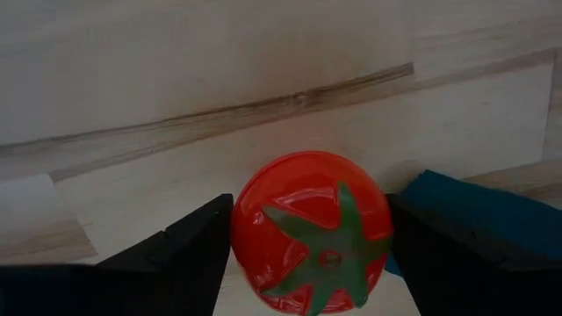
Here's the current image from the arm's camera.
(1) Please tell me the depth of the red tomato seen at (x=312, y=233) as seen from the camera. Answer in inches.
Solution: 3.2 inches
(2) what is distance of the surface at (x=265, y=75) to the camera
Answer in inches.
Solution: 4.2 inches
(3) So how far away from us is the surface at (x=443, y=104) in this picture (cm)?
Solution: 11.4 centimetres
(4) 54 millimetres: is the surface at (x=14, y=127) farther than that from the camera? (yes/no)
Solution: Yes
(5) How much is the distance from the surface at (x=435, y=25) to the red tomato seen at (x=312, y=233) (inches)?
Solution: 3.4 inches
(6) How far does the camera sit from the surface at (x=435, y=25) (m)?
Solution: 0.103 metres
